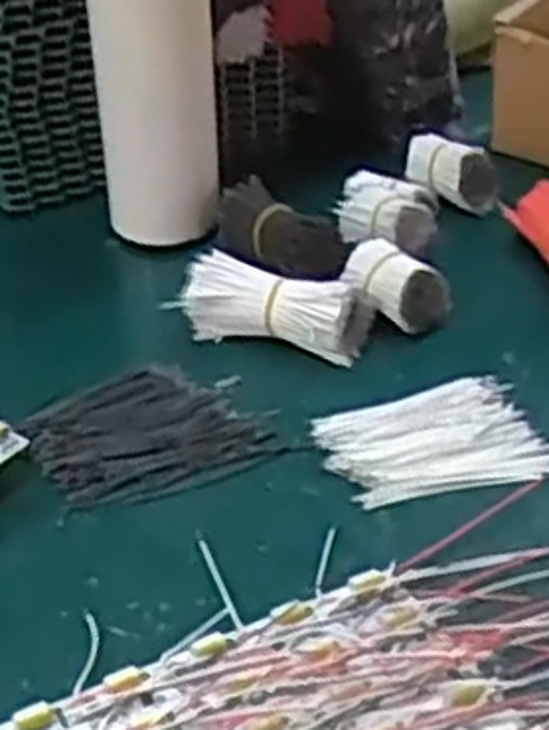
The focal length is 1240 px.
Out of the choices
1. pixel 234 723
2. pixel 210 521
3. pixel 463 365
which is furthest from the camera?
pixel 463 365

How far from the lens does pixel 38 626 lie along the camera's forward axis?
0.478 metres

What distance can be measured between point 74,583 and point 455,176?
35.4 centimetres

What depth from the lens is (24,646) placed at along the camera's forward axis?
0.468 metres

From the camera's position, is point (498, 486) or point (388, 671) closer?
point (388, 671)

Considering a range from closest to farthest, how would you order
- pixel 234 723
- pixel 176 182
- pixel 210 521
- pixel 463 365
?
pixel 234 723, pixel 210 521, pixel 463 365, pixel 176 182

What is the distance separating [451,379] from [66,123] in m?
0.283

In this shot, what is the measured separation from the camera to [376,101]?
2.499ft

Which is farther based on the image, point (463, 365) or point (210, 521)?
point (463, 365)

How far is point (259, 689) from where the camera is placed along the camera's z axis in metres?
0.439

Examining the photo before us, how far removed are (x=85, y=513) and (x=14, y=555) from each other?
3.5 centimetres

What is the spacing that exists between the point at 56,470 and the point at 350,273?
7.72 inches

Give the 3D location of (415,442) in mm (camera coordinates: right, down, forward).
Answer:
(63, 35, 554)

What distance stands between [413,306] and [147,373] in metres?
0.138

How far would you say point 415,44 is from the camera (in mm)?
747

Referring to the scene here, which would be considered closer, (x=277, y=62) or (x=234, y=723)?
(x=234, y=723)

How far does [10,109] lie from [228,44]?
12.8cm

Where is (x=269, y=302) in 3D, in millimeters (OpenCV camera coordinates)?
(-2, -31, 619)

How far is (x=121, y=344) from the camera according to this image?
0.667 metres

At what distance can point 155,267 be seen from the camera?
0.693 meters

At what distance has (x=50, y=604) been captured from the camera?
48.7cm

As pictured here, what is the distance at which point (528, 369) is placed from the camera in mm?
595

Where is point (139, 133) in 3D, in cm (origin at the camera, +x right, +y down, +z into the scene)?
(-7.1, -12.2, 66.1)
